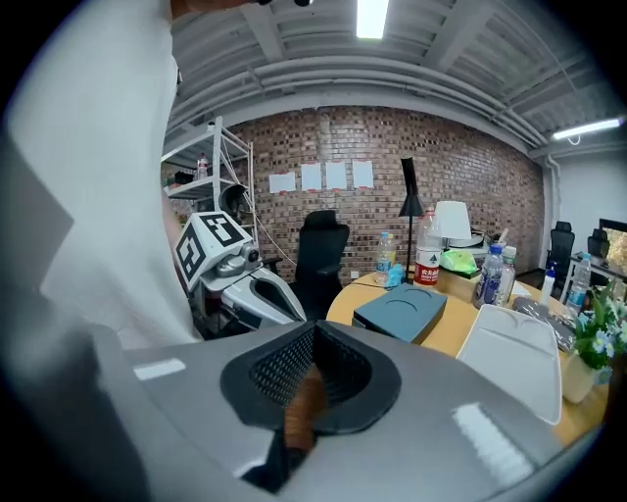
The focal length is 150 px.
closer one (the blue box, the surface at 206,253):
The surface at 206,253
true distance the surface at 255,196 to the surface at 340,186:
93 cm
